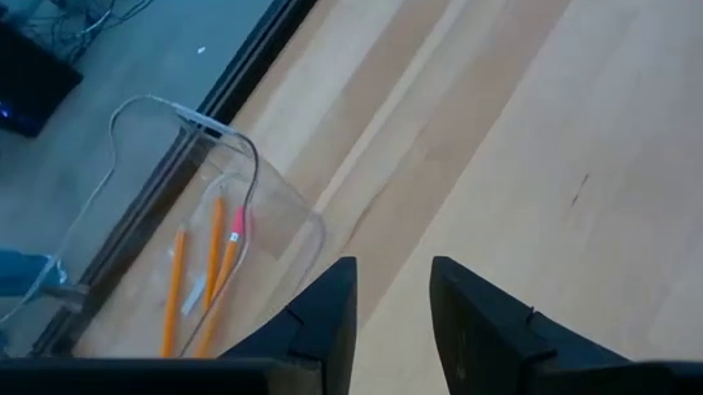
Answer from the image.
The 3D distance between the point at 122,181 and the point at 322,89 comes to 0.249 meters.
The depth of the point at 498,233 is 0.279 meters.
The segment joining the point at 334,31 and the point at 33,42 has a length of 2.664 meters.
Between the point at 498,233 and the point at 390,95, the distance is 0.153 meters.
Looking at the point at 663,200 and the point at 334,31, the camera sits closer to the point at 663,200.
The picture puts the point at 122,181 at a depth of 0.464 meters.
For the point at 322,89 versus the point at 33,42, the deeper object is the point at 33,42.
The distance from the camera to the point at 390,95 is 0.362 meters.
